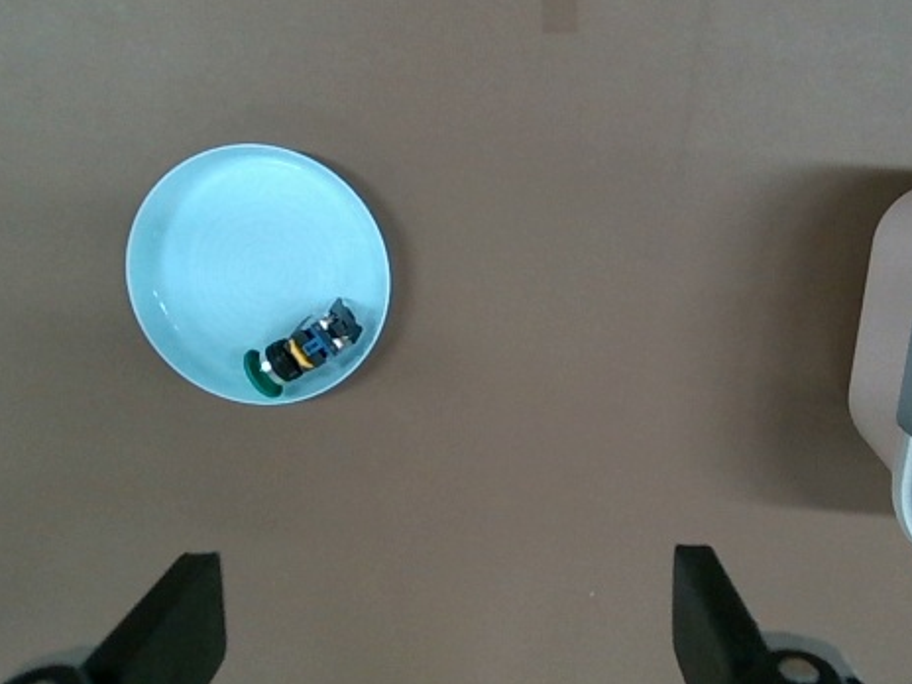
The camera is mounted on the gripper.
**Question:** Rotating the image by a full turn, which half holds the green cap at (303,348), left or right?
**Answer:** Left

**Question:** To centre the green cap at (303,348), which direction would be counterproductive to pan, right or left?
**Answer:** Right

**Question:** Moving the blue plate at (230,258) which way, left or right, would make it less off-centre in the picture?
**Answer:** Right

